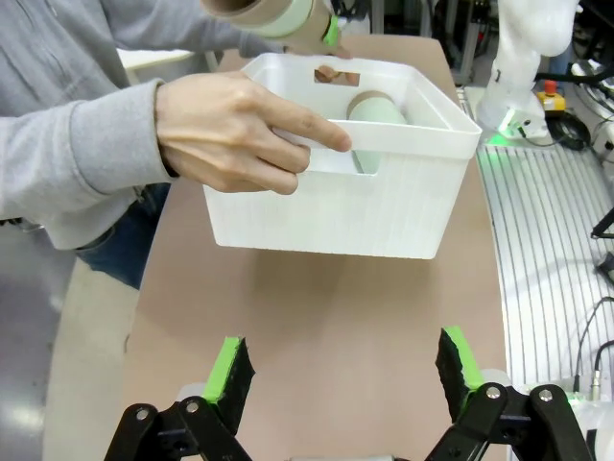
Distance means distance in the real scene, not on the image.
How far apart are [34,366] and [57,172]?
6.312ft

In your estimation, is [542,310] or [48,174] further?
[542,310]

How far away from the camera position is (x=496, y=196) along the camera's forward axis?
0.732 metres

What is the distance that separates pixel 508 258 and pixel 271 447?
1.921 feet

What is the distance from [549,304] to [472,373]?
0.676 metres

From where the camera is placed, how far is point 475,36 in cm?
155.6

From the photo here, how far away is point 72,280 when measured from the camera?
5.370 feet

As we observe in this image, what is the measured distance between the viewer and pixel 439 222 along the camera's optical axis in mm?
344

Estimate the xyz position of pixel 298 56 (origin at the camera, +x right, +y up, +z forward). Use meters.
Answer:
(-0.013, 0.262, 0.460)

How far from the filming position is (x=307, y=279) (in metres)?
0.536

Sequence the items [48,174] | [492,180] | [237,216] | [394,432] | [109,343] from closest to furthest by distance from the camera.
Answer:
[48,174]
[237,216]
[394,432]
[492,180]
[109,343]

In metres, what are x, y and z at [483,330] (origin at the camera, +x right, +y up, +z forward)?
(0.262, -0.141, 0.464)

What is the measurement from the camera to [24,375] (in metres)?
1.383

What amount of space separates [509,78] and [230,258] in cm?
75.4

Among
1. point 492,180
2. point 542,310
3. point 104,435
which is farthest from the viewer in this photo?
point 104,435

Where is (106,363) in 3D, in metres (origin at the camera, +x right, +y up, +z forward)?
(-0.965, -0.606, 1.398)

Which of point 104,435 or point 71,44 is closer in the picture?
point 71,44

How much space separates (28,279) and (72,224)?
176.7 cm

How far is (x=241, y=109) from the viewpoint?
208 millimetres

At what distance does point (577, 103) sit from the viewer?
0.839 m

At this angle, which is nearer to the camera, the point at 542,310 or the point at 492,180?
the point at 542,310

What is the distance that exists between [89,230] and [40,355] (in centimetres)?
150.9

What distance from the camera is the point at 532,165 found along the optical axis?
2.503ft
